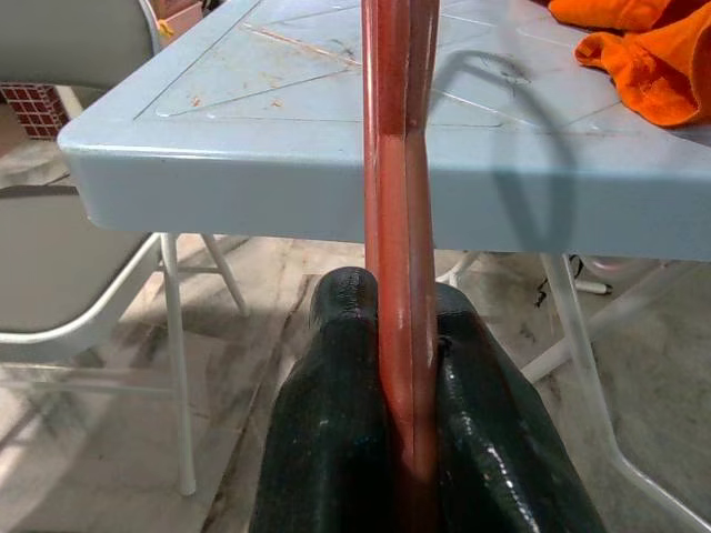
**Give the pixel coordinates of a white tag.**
The camera can't see the white tag from here.

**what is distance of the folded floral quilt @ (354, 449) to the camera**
I can't tell, because I don't see any folded floral quilt.

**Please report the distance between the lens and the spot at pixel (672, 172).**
0.169 m

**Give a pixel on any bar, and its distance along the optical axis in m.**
(399, 221), 0.073 m

